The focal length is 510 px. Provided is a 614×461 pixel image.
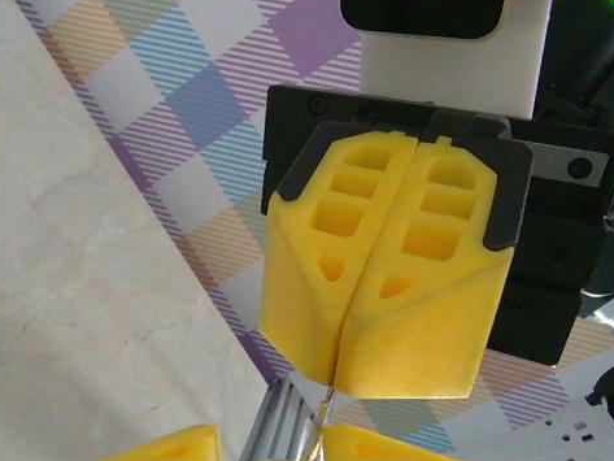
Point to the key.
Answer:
[314,446]

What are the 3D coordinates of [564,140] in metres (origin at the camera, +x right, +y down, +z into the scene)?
(0.070, -0.024, 0.145)

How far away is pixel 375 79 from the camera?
152mm

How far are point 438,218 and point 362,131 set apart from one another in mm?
36

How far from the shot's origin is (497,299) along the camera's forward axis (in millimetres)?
97

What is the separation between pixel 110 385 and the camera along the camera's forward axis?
0.43m

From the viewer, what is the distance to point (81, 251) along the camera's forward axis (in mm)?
488

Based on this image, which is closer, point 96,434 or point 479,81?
point 479,81

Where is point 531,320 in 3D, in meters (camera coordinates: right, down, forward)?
(0.064, 0.026, 0.150)

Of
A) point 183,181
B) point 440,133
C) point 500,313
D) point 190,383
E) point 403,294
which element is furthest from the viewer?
point 183,181

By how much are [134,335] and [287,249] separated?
17.29 inches

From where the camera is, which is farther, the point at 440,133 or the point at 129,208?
the point at 129,208

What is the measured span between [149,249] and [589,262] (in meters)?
0.54

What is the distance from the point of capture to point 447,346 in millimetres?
95

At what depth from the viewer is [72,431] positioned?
363 mm

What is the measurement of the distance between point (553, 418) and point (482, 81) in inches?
14.45

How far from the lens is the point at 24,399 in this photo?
34.2 centimetres

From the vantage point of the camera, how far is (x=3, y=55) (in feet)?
1.79
